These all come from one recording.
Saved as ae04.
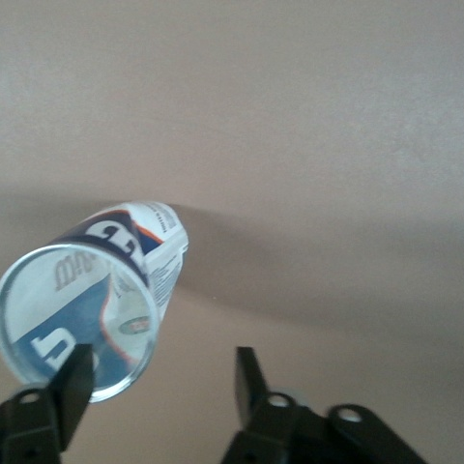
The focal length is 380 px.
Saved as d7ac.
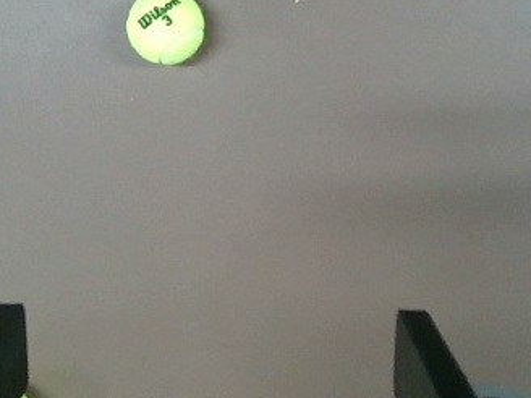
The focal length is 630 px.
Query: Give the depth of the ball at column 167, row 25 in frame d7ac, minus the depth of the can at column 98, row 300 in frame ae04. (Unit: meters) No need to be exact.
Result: 0.33
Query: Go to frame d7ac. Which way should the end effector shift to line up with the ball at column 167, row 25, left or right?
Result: left
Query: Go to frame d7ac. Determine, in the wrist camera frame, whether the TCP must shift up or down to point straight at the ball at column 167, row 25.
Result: up
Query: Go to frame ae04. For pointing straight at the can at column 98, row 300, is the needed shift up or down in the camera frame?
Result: up
